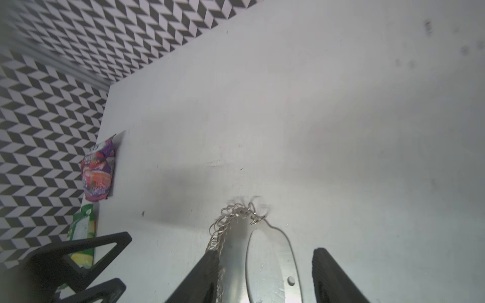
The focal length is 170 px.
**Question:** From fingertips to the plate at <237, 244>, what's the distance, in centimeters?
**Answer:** 15.1 cm.

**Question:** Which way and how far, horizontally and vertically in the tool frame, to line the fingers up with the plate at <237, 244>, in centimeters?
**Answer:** 2.7 cm to the left, then 11.3 cm down.

